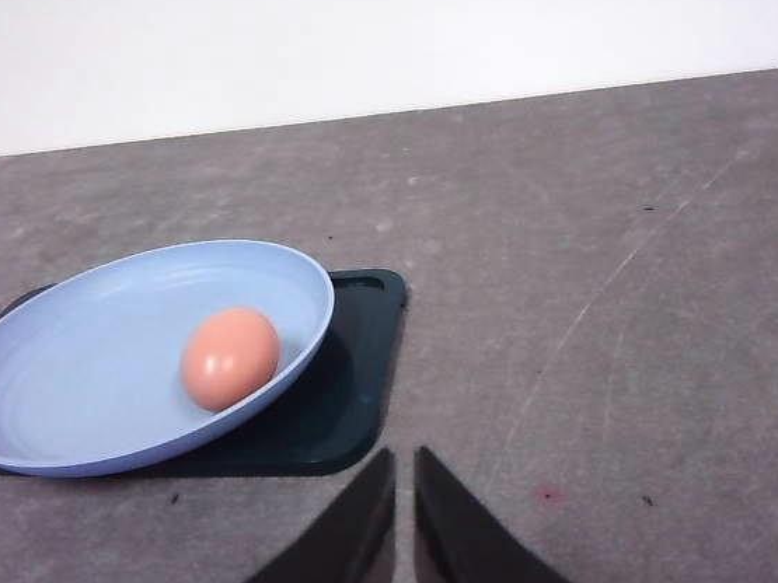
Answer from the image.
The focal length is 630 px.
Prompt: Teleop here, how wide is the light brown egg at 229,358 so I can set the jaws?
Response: I'd estimate 0.048 m.

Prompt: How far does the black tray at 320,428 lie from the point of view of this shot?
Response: It's 0.294 m away.

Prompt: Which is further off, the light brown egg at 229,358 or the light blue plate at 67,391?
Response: It's the light blue plate.

